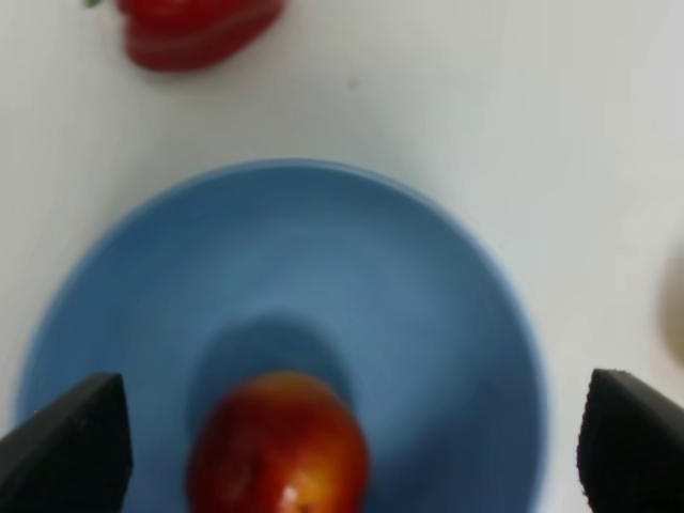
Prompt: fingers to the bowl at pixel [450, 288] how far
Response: Approx. 0.167 meters

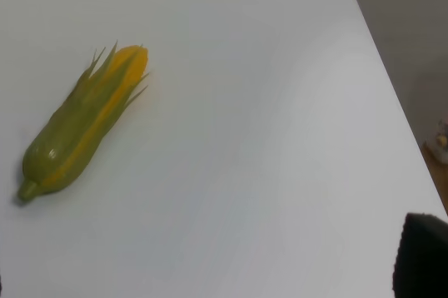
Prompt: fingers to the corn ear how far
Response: Approx. 0.345 meters

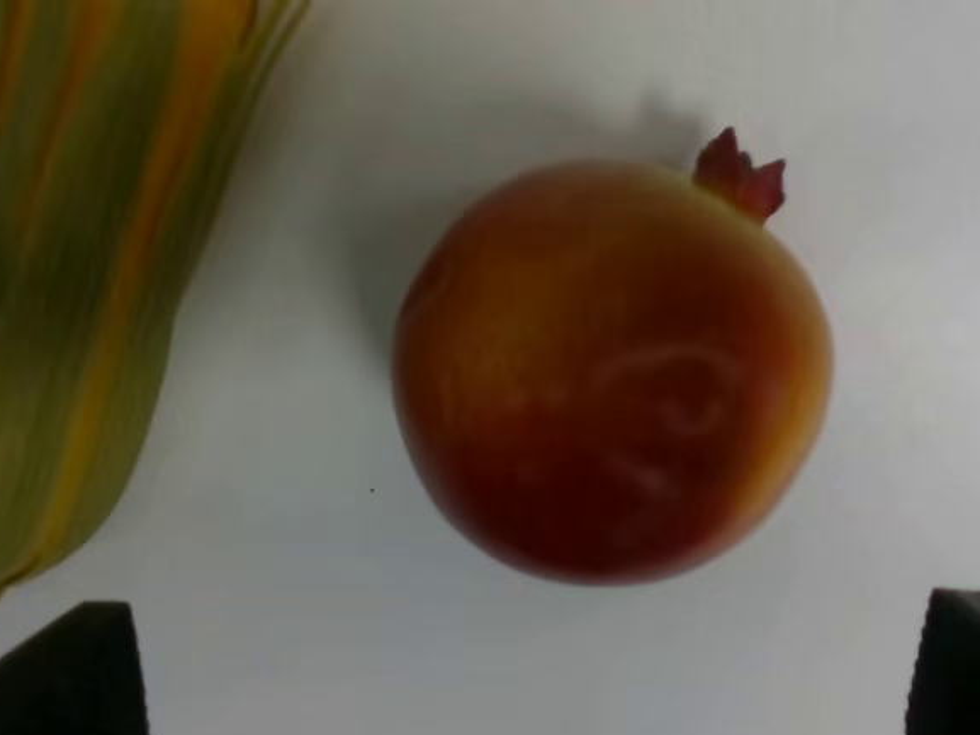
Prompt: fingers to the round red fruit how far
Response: Approx. 0.051 meters

